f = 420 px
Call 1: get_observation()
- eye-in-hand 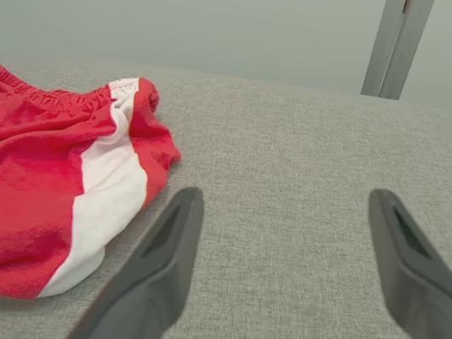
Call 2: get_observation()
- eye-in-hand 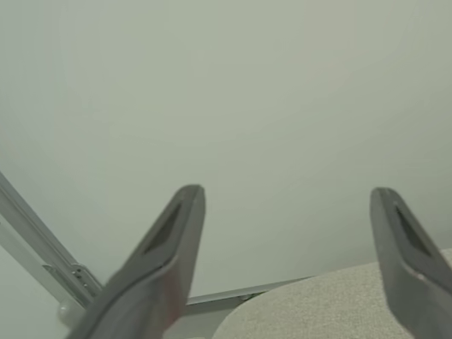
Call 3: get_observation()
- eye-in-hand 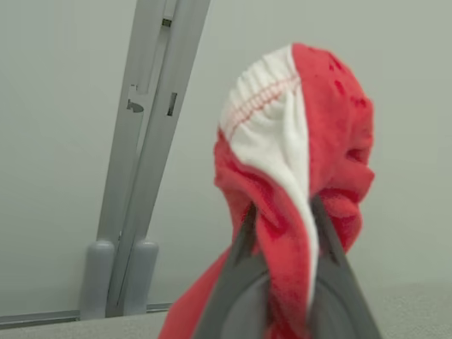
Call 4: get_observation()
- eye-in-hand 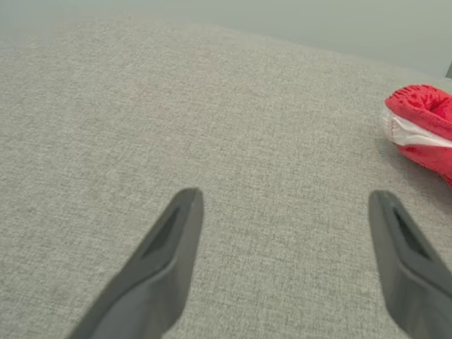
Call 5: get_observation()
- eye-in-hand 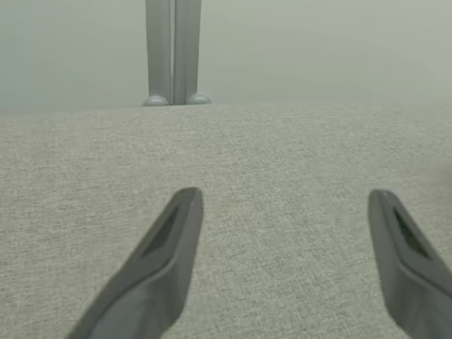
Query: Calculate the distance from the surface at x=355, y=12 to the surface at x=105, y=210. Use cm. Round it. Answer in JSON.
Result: {"estimate_cm": 59}
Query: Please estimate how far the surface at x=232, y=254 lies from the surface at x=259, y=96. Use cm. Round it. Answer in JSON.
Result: {"estimate_cm": 53}
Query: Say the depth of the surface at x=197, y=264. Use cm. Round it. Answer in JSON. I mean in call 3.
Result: {"estimate_cm": 76}
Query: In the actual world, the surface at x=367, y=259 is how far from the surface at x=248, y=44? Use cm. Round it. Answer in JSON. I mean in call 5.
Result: {"estimate_cm": 51}
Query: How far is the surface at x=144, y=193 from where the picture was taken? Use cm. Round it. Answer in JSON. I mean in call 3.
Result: {"estimate_cm": 64}
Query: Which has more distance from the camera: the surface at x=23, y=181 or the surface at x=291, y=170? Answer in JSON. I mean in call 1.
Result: {"estimate": "surface at x=291, y=170"}
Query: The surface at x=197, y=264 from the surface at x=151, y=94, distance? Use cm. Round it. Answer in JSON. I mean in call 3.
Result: {"estimate_cm": 34}
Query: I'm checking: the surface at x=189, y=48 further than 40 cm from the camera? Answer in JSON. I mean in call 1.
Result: {"estimate": true}
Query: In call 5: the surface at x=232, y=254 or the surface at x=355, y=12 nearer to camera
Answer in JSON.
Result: {"estimate": "surface at x=232, y=254"}
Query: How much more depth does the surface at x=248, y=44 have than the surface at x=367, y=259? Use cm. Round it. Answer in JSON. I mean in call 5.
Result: {"estimate_cm": 45}
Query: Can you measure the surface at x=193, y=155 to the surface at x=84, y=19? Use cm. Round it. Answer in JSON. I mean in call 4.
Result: {"estimate_cm": 24}
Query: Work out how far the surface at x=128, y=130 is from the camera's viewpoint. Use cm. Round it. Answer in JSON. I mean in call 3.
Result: {"estimate_cm": 57}
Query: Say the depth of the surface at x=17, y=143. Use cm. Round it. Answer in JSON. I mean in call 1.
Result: {"estimate_cm": 25}
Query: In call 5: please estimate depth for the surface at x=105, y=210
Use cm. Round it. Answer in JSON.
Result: {"estimate_cm": 24}
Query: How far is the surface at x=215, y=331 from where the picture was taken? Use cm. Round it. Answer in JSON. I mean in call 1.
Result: {"estimate_cm": 20}
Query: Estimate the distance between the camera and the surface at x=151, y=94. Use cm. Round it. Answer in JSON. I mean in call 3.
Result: {"estimate_cm": 56}
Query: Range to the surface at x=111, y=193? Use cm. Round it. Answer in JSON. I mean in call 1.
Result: {"estimate_cm": 22}
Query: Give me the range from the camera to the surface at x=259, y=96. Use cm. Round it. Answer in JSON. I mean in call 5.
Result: {"estimate_cm": 72}
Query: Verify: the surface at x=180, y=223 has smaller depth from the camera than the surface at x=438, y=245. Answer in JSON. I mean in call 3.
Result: {"estimate": true}
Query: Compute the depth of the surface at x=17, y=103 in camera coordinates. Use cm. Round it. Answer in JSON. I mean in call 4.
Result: {"estimate_cm": 29}
